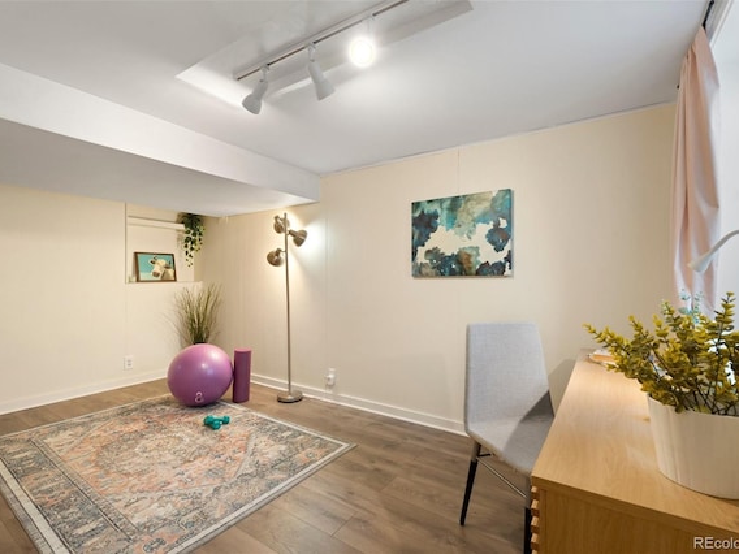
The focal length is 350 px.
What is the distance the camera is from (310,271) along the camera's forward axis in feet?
12.3

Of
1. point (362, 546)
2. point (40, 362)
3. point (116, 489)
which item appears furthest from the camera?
point (40, 362)

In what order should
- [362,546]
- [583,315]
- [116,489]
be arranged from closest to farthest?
[362,546], [116,489], [583,315]

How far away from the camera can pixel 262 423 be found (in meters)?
2.97

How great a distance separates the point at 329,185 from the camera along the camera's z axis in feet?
11.8

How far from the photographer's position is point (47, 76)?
5.95 ft

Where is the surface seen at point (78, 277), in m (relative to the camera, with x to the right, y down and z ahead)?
(-3.13, 0.01, 3.73)

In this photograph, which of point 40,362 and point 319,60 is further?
point 40,362

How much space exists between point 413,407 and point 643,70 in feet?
8.98

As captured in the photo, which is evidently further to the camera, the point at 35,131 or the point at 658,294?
the point at 658,294

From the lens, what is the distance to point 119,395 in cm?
367

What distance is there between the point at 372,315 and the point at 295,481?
61.1 inches

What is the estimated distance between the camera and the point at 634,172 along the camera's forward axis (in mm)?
2272

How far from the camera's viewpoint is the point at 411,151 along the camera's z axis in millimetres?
3009

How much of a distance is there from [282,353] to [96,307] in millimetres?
2116

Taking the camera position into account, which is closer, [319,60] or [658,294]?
[319,60]

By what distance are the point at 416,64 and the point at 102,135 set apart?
1.85m

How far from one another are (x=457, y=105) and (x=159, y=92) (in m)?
1.76

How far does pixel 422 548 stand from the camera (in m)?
1.64

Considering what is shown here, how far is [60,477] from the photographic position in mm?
2116

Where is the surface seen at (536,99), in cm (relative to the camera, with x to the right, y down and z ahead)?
(100, -107, 215)

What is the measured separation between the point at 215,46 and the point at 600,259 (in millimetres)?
2535

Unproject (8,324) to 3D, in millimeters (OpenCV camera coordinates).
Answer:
(-3406, 449, 3262)
